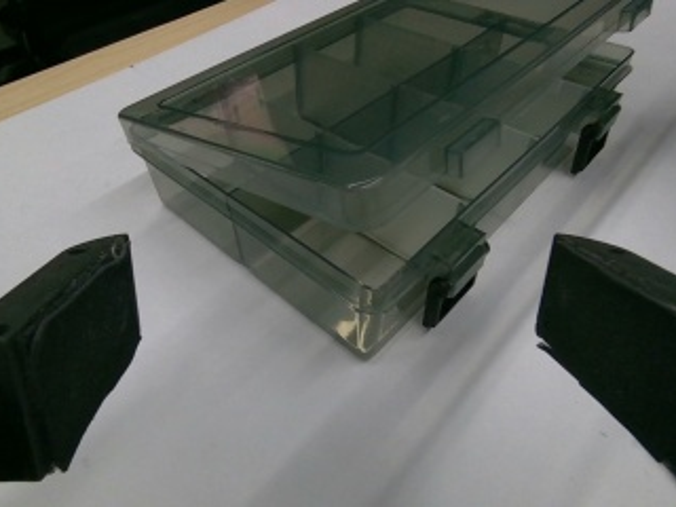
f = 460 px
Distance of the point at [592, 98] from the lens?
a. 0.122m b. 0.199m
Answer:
b.
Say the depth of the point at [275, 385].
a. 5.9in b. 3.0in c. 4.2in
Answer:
a.
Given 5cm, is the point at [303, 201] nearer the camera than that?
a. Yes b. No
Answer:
b.
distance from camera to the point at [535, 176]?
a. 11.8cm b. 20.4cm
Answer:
b.
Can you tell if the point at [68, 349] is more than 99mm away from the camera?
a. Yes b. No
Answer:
b.
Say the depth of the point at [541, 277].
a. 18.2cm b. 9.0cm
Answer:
a.
